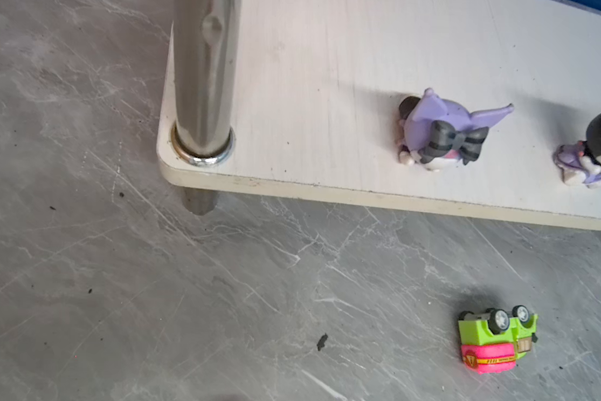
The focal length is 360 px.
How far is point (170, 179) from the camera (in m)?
0.182
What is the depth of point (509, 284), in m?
0.283
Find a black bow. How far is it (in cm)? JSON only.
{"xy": [449, 140], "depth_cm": 17.5}
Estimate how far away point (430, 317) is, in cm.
25.5
